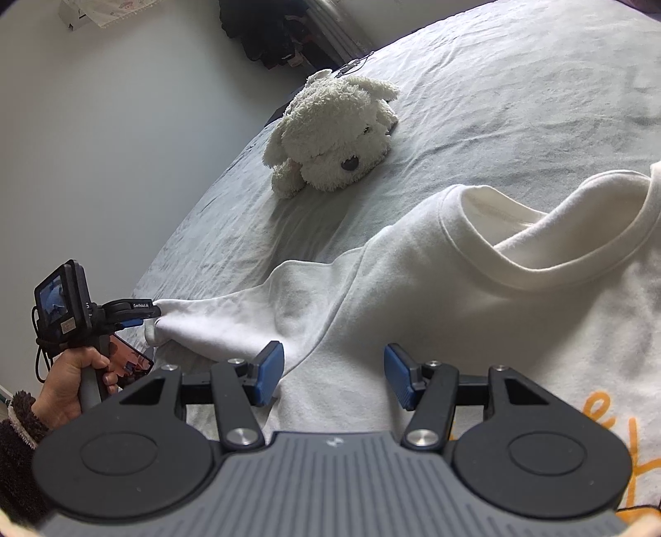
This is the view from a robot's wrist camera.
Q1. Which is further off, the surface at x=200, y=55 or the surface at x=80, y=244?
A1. The surface at x=200, y=55.

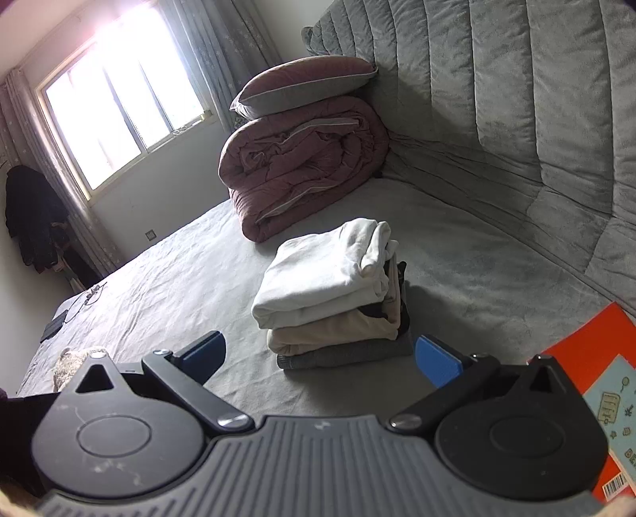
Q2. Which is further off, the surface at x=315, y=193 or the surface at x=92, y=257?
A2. The surface at x=92, y=257.

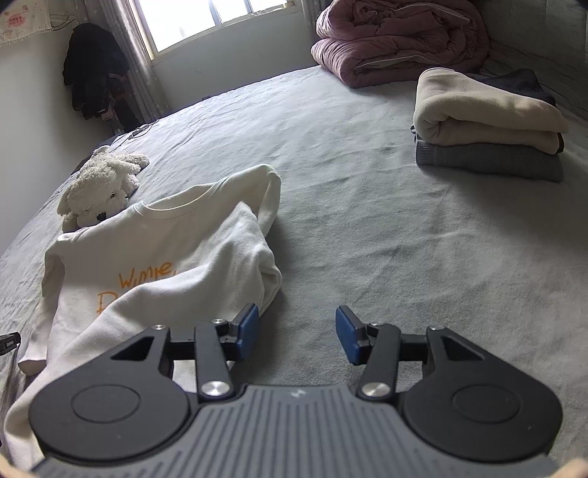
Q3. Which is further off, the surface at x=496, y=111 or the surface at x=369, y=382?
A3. The surface at x=496, y=111.

